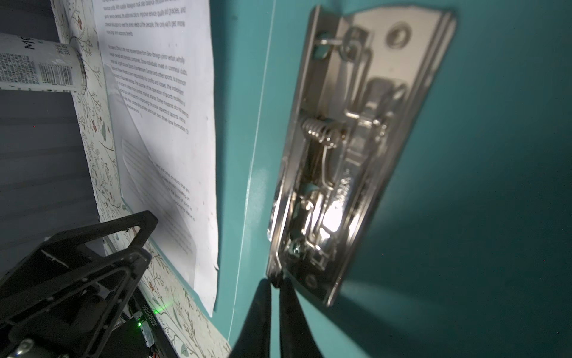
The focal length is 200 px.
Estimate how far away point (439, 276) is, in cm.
5.8
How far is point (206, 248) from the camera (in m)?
0.147
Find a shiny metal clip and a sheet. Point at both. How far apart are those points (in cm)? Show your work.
Shiny metal clip: pixel (372, 56), depth: about 5.6 cm
Sheet: pixel (153, 35), depth: about 13.1 cm
Gap across the image: about 12.0 cm
Depth gap = 13.1 - 5.6 = 7.5 cm
Straight-line distance = sqrt(gap across the image^2 + depth gap^2) = sqrt(12.0^2 + 7.5^2) = 14.2 cm
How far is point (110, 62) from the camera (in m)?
0.195
